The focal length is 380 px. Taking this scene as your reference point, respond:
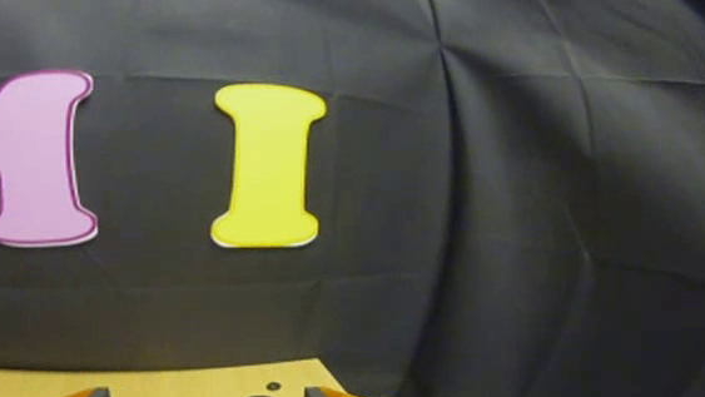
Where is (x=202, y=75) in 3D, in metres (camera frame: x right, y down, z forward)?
(-0.182, -0.196, 0.459)

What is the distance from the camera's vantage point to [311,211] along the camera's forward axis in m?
0.57

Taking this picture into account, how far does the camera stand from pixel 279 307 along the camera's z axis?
1.877ft

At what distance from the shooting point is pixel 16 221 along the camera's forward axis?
342 mm

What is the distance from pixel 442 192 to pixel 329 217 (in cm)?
25.5

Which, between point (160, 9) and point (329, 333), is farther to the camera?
point (329, 333)

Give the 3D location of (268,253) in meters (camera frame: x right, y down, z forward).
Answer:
(-0.124, 0.092, 0.544)

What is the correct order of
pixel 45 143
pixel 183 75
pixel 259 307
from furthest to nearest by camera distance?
pixel 259 307 → pixel 183 75 → pixel 45 143

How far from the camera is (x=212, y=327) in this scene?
20.35 inches

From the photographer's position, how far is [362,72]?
59.6cm

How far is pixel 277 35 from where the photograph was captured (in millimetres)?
512

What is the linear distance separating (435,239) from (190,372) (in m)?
0.52

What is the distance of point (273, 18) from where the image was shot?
507mm

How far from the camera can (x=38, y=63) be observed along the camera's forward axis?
0.34 meters

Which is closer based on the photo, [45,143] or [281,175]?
[45,143]

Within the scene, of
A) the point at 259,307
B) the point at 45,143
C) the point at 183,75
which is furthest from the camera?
the point at 259,307

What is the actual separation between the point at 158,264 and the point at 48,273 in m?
0.16

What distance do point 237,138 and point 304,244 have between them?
207 mm

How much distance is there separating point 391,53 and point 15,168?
62.6 cm

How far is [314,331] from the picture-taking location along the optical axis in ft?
2.03

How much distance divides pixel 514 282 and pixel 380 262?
27.8cm

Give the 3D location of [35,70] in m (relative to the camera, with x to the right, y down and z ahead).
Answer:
(-0.369, -0.222, 0.334)
